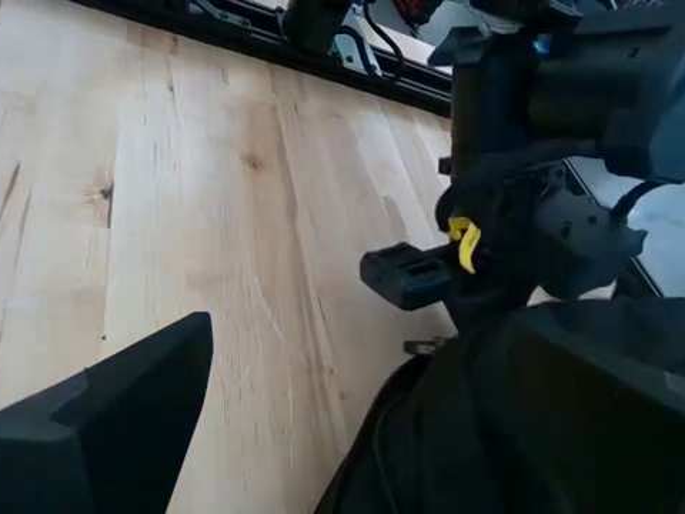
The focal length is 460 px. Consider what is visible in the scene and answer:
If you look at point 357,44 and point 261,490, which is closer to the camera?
point 261,490

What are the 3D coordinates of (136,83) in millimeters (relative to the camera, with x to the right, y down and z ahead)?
(-156, -131, 340)

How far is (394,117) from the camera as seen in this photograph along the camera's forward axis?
0.502 m

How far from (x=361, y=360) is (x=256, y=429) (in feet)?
0.289

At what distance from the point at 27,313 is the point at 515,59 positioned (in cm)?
27.6

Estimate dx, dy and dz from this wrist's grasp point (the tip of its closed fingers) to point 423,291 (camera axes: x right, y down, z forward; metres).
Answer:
(0.039, 0.001, 0.148)

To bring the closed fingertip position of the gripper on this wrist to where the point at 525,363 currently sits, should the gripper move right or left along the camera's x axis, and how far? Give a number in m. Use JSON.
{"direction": "right", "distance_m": 0.033}

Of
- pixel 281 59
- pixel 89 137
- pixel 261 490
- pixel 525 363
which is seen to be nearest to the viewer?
pixel 525 363

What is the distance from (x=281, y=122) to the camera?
0.407 metres

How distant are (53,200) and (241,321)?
0.127 metres

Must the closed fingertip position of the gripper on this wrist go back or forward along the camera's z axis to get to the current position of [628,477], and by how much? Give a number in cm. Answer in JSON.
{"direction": "back", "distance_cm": 3.7}

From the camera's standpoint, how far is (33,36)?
0.314m

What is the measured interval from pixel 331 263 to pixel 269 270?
0.053 metres

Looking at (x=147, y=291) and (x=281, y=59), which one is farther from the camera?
(x=281, y=59)

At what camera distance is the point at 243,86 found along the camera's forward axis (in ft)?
1.341

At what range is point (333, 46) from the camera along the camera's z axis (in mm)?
488

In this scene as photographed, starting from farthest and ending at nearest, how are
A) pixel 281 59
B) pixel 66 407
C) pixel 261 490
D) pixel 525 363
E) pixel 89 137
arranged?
pixel 281 59 > pixel 89 137 > pixel 261 490 > pixel 525 363 > pixel 66 407

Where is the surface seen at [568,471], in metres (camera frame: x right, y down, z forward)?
(0.041, 0.039, 0.086)

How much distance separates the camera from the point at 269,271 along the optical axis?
307 mm

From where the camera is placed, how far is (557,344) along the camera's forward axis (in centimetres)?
8.9

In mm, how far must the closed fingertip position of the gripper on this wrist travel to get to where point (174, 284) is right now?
185

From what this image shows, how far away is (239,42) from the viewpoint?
1.456 ft

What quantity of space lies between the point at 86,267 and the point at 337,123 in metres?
0.279

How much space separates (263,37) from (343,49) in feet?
0.296

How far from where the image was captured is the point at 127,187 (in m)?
0.283

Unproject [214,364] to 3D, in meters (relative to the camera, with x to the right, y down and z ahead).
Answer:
(-0.070, 0.059, 0.248)

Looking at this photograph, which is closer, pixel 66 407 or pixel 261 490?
pixel 66 407
